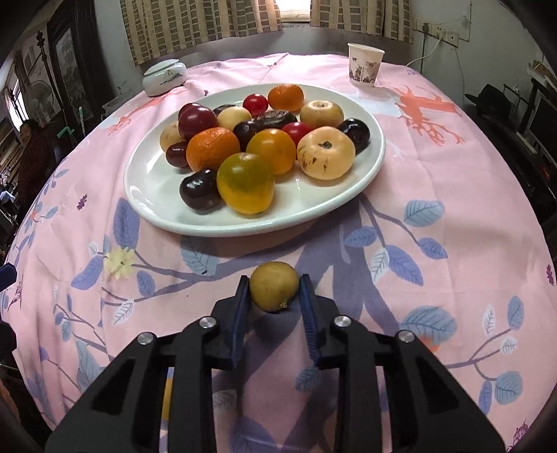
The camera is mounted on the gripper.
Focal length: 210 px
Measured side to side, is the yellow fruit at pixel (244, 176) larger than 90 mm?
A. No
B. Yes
A
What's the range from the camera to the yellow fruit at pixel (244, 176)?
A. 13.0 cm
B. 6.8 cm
A
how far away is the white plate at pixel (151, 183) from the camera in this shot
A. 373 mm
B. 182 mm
B
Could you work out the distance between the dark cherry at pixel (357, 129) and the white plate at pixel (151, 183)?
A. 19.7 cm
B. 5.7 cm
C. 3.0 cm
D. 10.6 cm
A
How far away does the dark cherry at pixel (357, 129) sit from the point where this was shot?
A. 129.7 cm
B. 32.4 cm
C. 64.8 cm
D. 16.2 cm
D
